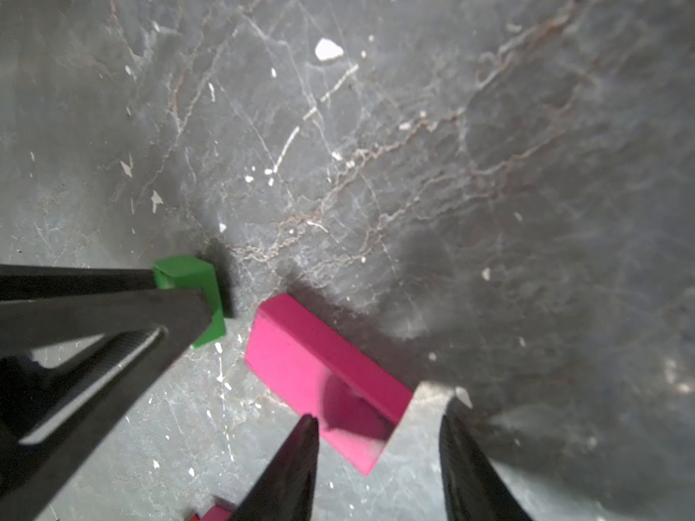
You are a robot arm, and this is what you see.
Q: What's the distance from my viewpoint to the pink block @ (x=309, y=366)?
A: about 9.5 cm
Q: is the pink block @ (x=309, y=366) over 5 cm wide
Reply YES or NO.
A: NO
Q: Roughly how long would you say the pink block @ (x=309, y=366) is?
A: about 5.7 cm
